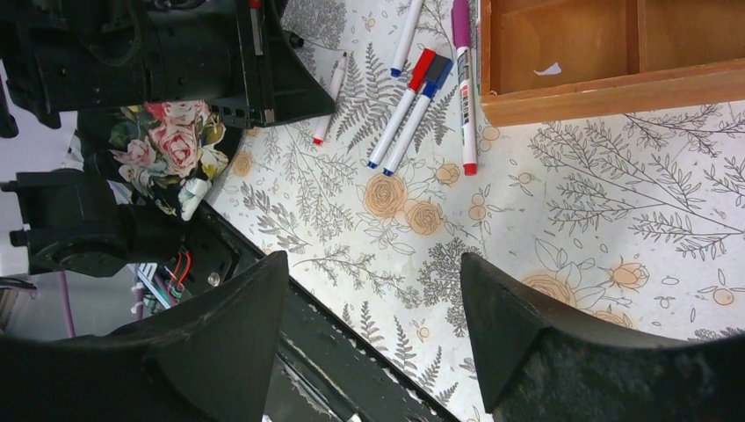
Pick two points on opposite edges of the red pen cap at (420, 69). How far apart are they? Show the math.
Actual span: about 3.4 cm
Opposite edges: (412, 89), (430, 49)
Apparent span = sqrt((430 - 412)^2 + (89 - 49)^2) = 44 px
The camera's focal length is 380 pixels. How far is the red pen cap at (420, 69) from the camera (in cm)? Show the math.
Depth = focal length * actual span / apparent span = 380 * 3.4 / 44 = 29.4 cm
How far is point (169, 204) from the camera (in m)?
0.398
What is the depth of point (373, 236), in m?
0.328
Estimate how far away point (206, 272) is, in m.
0.408
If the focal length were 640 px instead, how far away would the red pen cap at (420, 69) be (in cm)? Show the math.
Depth = focal length * actual span / apparent span = 640 * 3.4 / 44 = 49.5 cm
